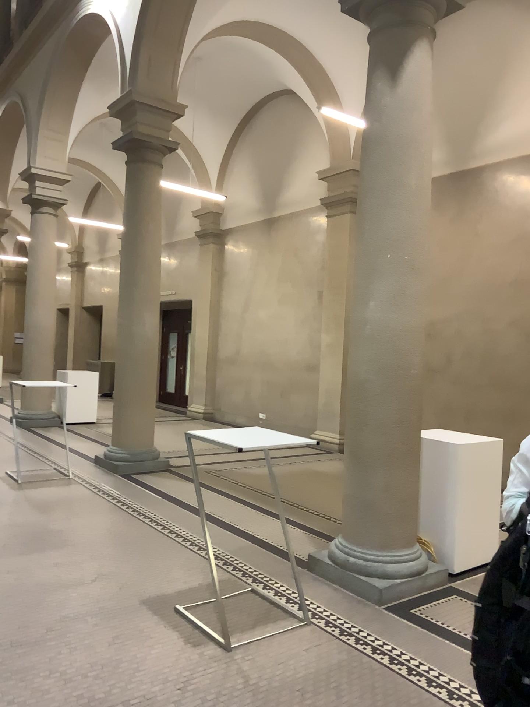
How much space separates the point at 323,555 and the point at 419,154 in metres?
2.90

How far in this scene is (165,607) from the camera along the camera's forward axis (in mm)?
3576

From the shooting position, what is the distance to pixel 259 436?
351cm

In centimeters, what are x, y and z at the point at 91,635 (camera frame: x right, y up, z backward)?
(-94, -158, -321)

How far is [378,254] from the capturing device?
4125mm

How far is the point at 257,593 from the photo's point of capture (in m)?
3.88

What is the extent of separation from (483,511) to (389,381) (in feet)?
4.79

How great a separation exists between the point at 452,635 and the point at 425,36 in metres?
3.93

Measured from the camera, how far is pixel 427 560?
424 centimetres

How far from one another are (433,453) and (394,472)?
0.60 m

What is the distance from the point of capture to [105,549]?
4480mm

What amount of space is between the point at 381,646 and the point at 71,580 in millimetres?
2027

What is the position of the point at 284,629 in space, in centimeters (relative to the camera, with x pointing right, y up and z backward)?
(12, -165, -342)

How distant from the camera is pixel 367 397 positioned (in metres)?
4.14

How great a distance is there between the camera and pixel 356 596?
3879 millimetres

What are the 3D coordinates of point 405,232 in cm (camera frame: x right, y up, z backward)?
(97, 78, -402)

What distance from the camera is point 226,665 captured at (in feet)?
9.88
